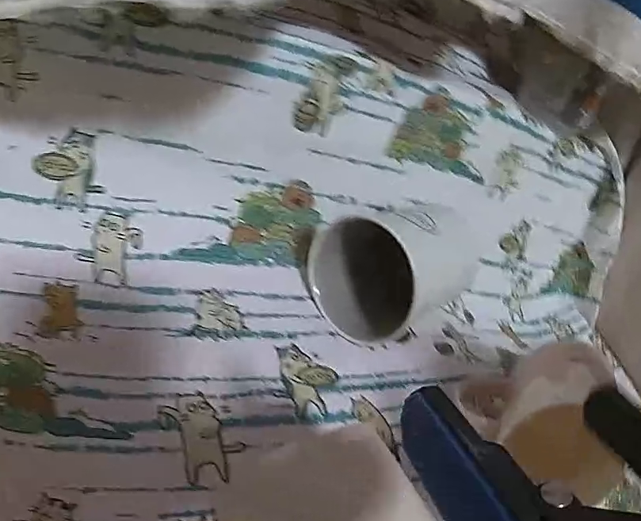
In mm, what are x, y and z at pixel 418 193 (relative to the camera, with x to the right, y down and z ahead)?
(80, -52, 386)

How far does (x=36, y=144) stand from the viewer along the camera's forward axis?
247 millimetres

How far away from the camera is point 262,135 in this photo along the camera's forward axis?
1.011 feet

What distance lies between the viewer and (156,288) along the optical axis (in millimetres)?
286

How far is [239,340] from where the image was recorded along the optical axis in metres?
0.284

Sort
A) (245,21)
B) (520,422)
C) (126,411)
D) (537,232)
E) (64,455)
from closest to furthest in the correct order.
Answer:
(64,455) < (126,411) < (520,422) < (245,21) < (537,232)

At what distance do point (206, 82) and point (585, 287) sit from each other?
19.42 inches

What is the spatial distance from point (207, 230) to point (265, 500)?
0.606 ft

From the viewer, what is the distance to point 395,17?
406 mm

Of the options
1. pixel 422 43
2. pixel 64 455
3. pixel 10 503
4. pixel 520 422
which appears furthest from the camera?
pixel 422 43

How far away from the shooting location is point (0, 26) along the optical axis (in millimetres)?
199

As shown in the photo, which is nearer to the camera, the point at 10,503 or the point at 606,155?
the point at 10,503

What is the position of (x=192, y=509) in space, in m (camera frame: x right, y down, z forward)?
(-0.052, 0.112, 0.193)

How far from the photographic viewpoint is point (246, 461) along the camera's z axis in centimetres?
22.4

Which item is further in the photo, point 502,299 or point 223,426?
point 502,299

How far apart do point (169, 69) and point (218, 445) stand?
20.8 cm

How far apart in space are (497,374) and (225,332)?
221 mm

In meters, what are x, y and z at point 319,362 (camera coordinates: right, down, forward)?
(0.001, 0.062, 0.297)

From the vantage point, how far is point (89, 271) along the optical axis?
271 mm

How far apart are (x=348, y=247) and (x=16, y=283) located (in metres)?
0.219

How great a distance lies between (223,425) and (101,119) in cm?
18.9

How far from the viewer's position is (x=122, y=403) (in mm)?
218

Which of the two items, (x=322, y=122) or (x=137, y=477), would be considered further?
(x=322, y=122)
